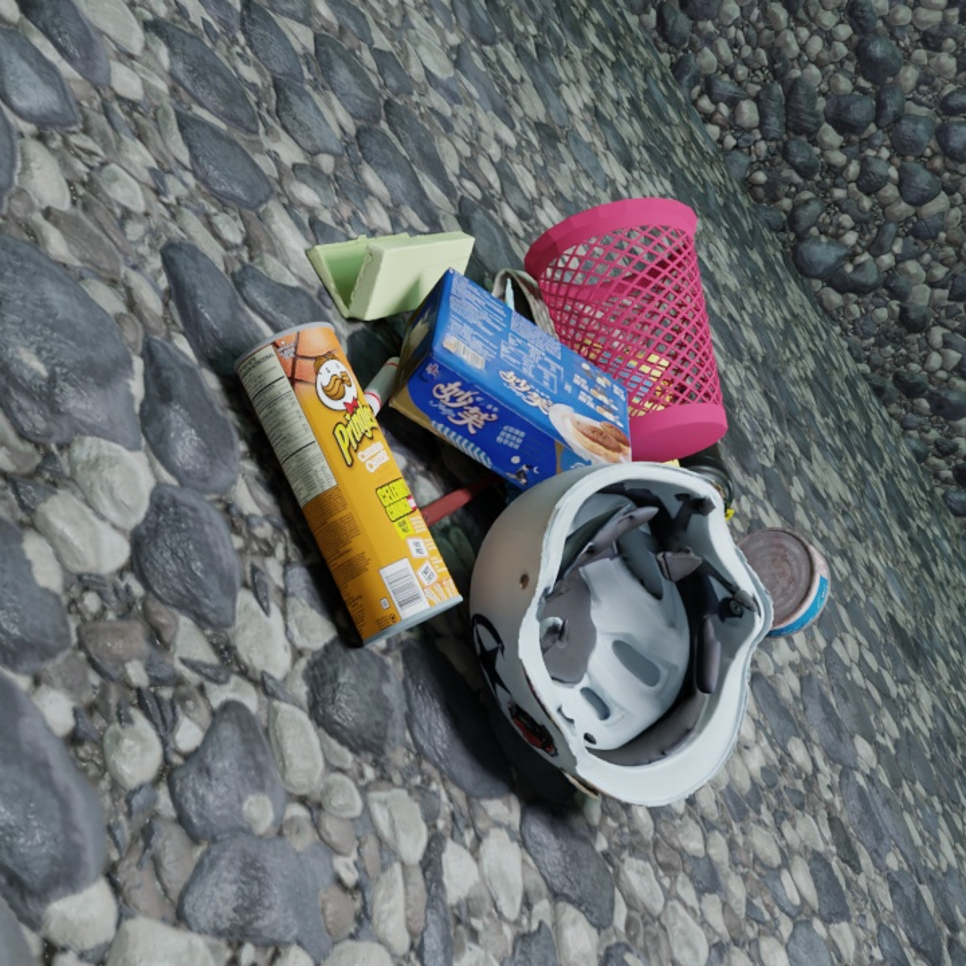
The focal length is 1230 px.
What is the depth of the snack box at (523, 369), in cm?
106.1
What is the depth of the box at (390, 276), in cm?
110.9
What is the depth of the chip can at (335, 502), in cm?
85.6
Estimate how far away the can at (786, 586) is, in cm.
150.4
